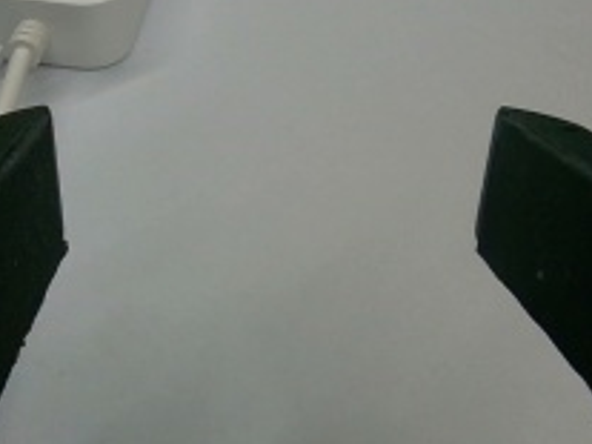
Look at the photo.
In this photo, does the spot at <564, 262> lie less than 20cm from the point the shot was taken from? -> yes
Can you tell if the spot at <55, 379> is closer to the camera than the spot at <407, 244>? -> yes
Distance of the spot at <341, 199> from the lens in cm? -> about 22.3cm
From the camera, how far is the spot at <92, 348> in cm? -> about 17.5cm
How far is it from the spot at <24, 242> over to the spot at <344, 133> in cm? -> about 16.9cm
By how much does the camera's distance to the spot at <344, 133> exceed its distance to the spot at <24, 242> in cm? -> about 15.4cm
